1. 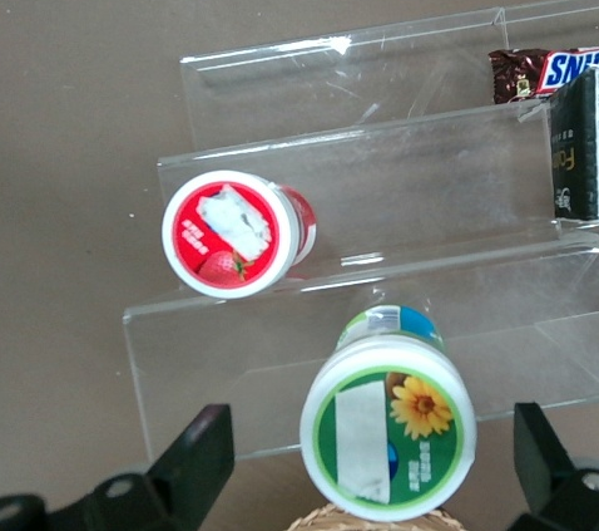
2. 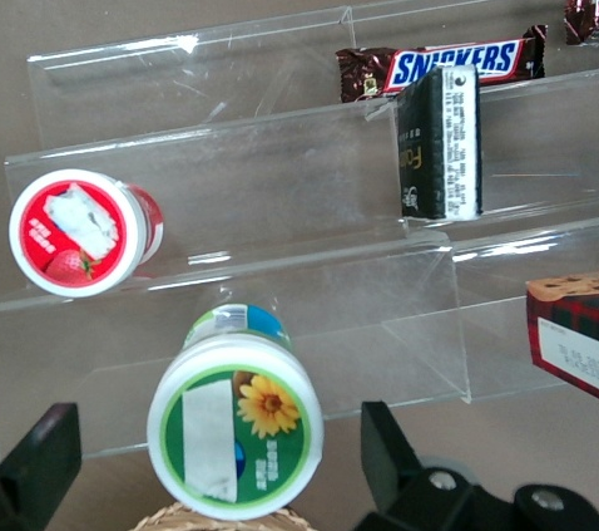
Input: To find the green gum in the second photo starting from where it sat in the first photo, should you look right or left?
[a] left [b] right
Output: [a]
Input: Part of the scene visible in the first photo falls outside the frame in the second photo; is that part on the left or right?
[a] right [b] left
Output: [b]
